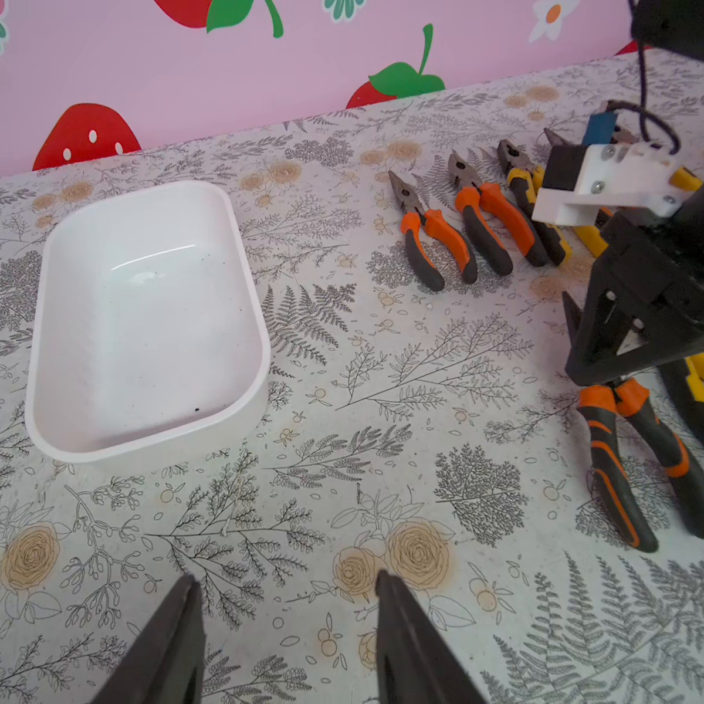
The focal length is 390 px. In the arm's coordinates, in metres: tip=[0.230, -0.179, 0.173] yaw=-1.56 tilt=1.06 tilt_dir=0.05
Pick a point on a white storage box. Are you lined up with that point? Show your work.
White storage box: at (151, 343)
Where the gripper would land if lowered vertically: (320, 622)
Gap right in the image ≈ -0.138 m
Gap up in the image ≈ 0.192 m
Image right, in the arm's axes = (cos(yaw), sin(yaw)) = (cos(-1.56), sin(-1.56)) = (0.011, -1.000)
Image up, in the arm's axes = (-sin(yaw), cos(yaw)) = (1.000, 0.011)
Move = gap right × image right + gap up × image up = -0.138 × (0.011, -1.000) + 0.192 × (1.000, 0.011) = (0.190, 0.140) m
Target = tip + move = (0.230, -0.179) + (0.190, 0.140) = (0.420, -0.039) m
Length of the move = √(0.190² + 0.140²) = 0.236 m
Lined up (within 0.02 m)? 0.236 ≥ 0.02, so no
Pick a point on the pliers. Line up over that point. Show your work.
Pliers: at (425, 218)
Where the gripper would land if lowered vertically: (320, 622)
Gap right in the image ≈ 0.108 m
Gap up in the image ≈ 0.299 m
Image right, in the arm's axes = (cos(yaw), sin(yaw)) = (cos(-1.56), sin(-1.56)) = (0.011, -1.000)
Image up, in the arm's axes = (-sin(yaw), cos(yaw)) = (1.000, 0.011)
Move = gap right × image right + gap up × image up = 0.108 × (0.011, -1.000) + 0.299 × (1.000, 0.011) = (0.300, -0.105) m
Target = tip + move = (0.230, -0.179) + (0.300, -0.105) = (0.530, -0.284) m
Length of the move = √(0.300² + (-0.105)²) = 0.318 m
Already lined up (within 0.02 m)? 0.318 ≥ 0.02, so no
